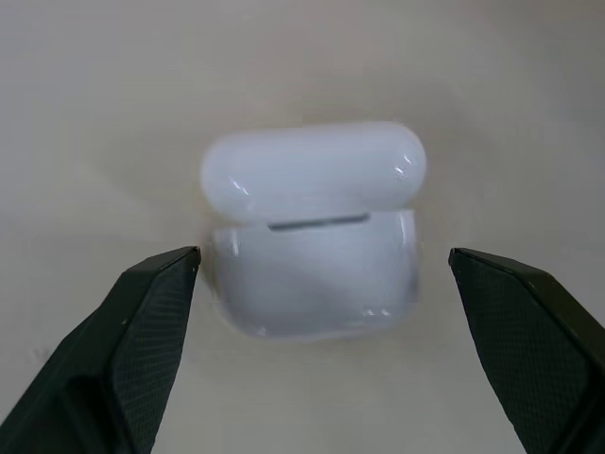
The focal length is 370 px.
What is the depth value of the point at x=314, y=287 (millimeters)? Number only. 88
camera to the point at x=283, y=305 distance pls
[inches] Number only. 3.5
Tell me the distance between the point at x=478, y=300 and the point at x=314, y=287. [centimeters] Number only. 3.8
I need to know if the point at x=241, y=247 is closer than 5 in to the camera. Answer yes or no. Yes.
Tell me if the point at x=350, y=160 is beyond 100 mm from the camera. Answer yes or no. No.
